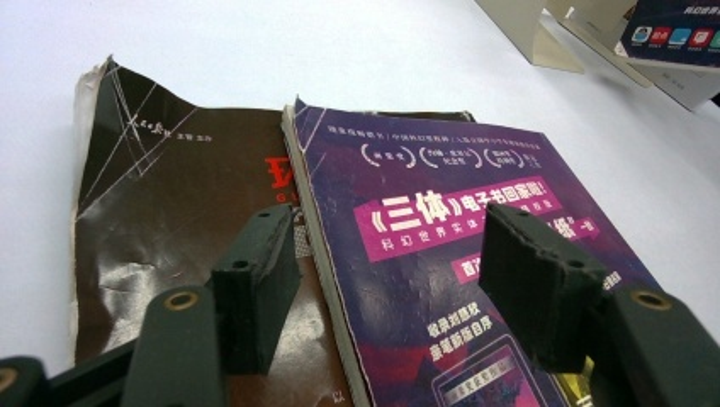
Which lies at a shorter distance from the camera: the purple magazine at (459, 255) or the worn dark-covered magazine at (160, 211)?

the worn dark-covered magazine

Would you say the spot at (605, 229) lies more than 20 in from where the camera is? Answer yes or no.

no

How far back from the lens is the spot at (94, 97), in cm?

11.9 cm

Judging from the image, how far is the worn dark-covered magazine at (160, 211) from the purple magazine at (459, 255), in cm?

11.6 cm

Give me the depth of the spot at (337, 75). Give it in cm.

22.3 cm

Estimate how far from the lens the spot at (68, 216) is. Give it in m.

0.123 m

